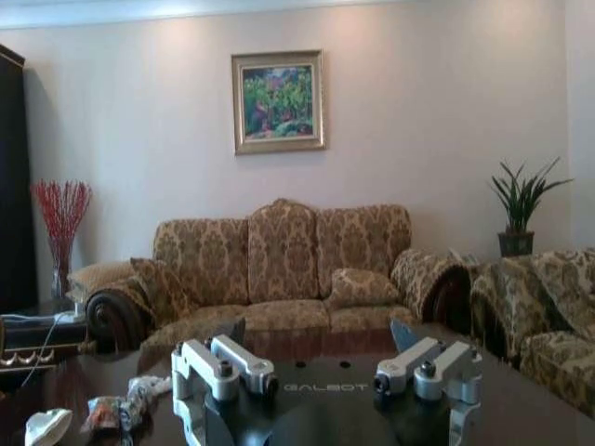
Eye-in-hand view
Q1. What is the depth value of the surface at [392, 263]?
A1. about 225.6 centimetres

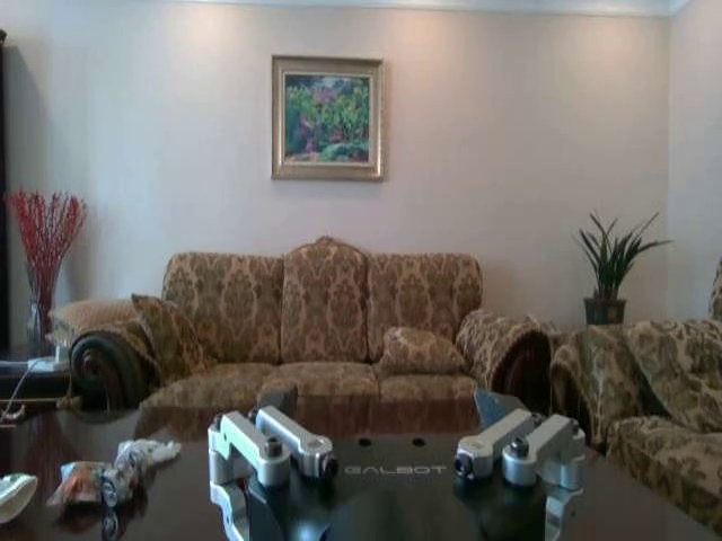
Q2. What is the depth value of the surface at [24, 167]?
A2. about 242.6 centimetres

